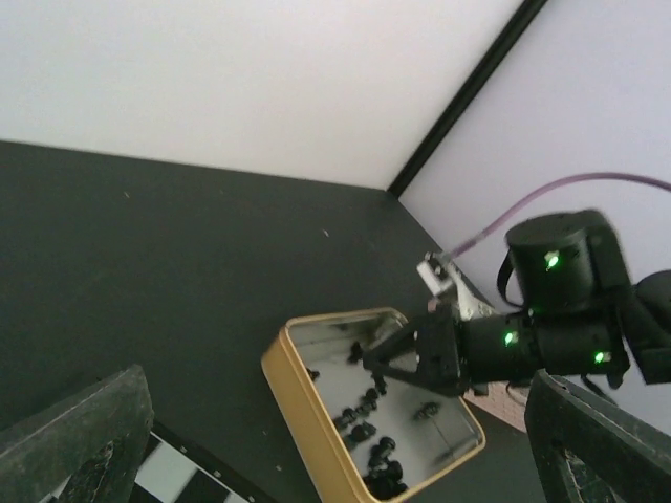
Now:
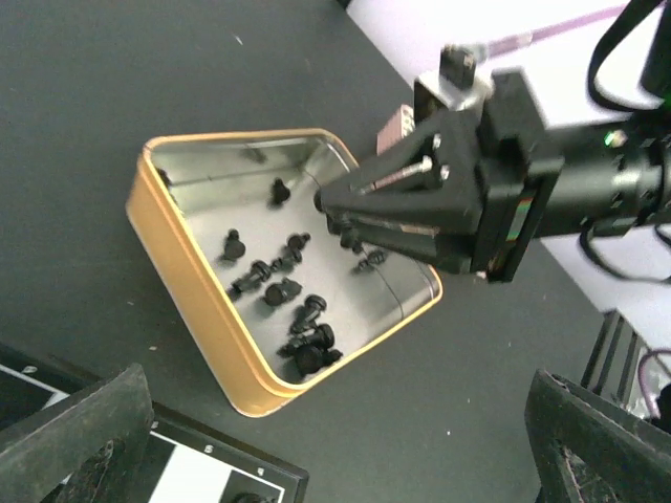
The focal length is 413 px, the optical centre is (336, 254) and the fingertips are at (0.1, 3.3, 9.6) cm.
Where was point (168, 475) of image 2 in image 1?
out of view
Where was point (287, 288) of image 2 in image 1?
[367, 429]
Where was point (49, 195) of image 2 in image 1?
[216, 354]
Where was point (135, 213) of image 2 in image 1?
[268, 367]
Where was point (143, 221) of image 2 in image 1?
[274, 374]
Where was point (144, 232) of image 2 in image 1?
[273, 381]
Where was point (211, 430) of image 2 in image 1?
out of view
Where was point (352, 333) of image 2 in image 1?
[414, 471]
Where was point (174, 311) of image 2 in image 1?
[291, 441]
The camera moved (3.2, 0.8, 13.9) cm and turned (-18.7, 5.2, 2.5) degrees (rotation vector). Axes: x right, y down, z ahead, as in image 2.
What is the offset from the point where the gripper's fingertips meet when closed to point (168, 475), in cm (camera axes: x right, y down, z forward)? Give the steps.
In image 1: out of view, so can't triangulate
Estimated depth ≈ 20.0 cm
Right of the camera ≈ -8.3 cm
Down from the camera ≈ 10.9 cm
Offset = (right, down, depth) − fingertips = (-8.3, 10.9, 20.0) − (0.1, 3.3, 9.6) = (-8.4, 7.6, 10.4) cm
Between the fingers? no
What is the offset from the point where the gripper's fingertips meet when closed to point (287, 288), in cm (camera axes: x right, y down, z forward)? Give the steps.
In image 1: (367, 429)
Lens distortion: small
Without the rotation = (367, 429) rotated by (18.7, -5.2, -2.5) degrees = (332, 284)
Disparity in x = 332 − 287 = 45 px
Pixels from centre = 332 − 336 = -4 px
Depth = (focal length × move right − pixels from centre × move ahead) / disparity = (413 × 3.2 − (-4) × 13.9) / 45 = (1321.6 − (-55.6)) / 45 = 1377.2 / 45 = 30.6 cm
Right of the camera = (x − centre x) × depth / focal length = (287 − 336) × 30.6 / 413 = -3.6 cm
Down from the camera = (y − centre y) × depth / focal length = (288 − 254) × 30.6 / 413 = 2.5 cm
Offset = (right, down, depth) − fingertips = (-3.6, 2.5, 30.6) − (0.1, 3.3, 9.6) = (-3.7, -0.8, 21.0) cm
Between the fingers? no
